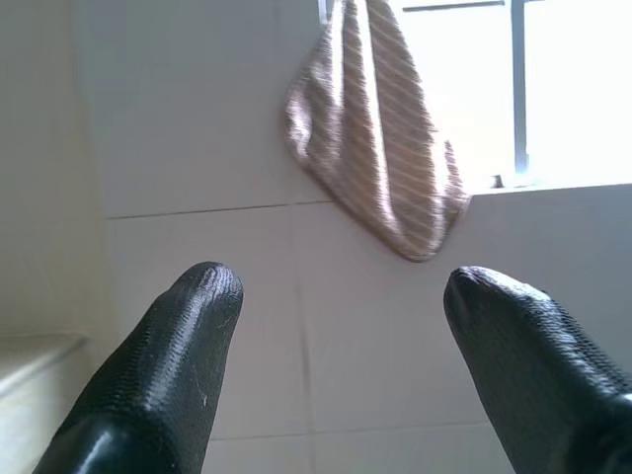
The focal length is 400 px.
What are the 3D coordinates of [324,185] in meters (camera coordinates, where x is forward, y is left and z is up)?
(0.374, -0.005, 0.048)

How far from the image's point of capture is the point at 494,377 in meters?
0.08

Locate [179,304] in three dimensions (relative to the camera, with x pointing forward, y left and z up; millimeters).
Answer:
(73, 25, -12)

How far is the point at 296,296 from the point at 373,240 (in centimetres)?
9.3

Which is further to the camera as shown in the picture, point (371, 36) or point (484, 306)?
point (371, 36)

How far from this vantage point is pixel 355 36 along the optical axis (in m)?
0.39

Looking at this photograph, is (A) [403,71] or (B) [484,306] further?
(A) [403,71]

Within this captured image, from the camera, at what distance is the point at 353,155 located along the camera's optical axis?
1.248 ft

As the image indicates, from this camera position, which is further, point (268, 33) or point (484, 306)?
point (268, 33)

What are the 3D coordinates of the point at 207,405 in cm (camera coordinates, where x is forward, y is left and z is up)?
(7.5, 2.1, -3.2)

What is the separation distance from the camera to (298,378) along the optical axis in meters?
0.41

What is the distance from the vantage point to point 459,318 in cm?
9.4

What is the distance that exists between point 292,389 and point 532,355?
375 millimetres

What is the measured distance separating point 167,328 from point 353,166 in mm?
327

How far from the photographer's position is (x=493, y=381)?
0.08m

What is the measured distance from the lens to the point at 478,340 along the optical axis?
0.09m

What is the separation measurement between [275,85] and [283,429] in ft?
1.13

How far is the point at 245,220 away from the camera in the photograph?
0.39 meters

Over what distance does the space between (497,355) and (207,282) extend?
6.0 cm

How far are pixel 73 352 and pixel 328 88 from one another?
0.37m

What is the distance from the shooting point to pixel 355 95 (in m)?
0.39
